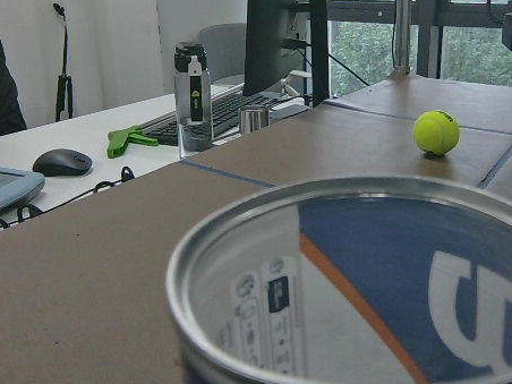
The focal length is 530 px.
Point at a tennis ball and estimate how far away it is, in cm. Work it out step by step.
Location: (435, 131)
Edge pixels: (412, 133), (459, 133)
Size in pixels = 459 − 412 = 47 px
Actual size ≈ 6.6 cm
Distance from the camera = focal length × actual size ÷ size in pixels = 530 × 6.6 ÷ 47 = 74.4 cm
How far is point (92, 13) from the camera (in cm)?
244.2
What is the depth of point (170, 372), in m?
0.360
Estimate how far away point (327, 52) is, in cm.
122.8
